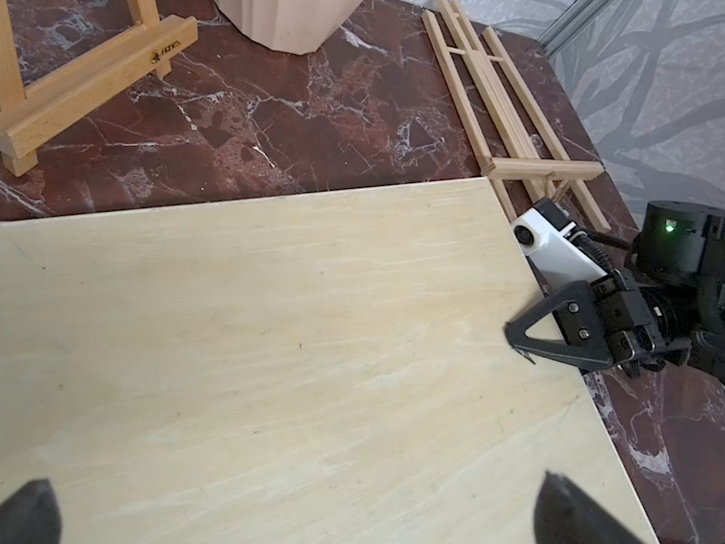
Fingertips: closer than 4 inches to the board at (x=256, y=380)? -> nope
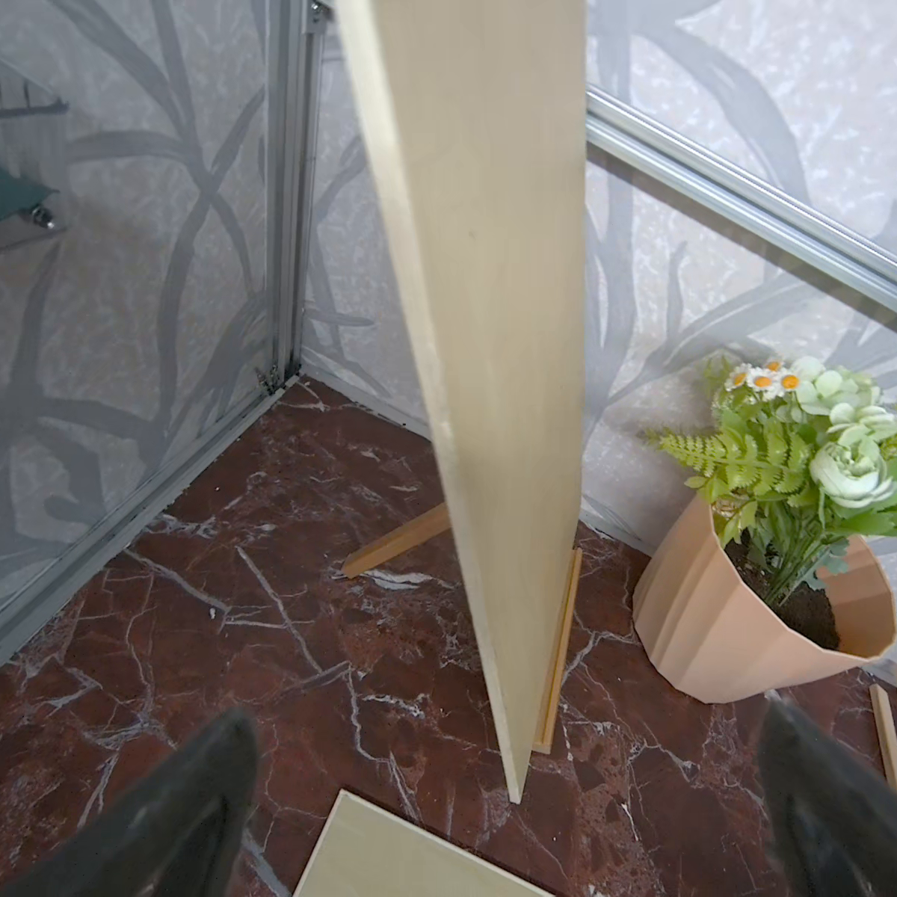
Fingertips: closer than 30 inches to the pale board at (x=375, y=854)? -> yep
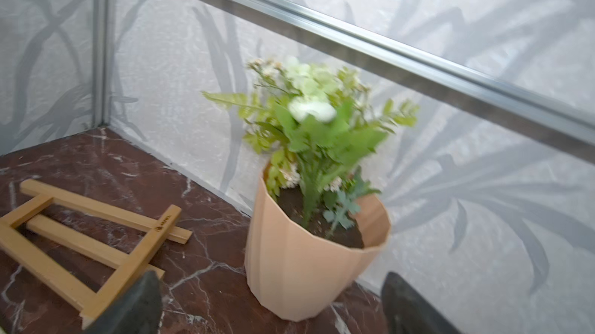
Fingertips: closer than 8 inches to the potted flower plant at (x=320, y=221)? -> nope
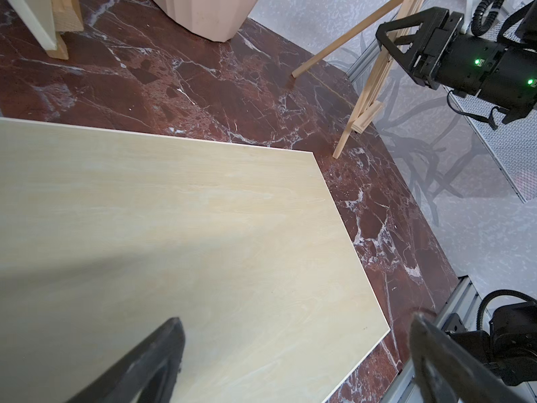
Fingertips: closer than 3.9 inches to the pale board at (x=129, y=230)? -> nope
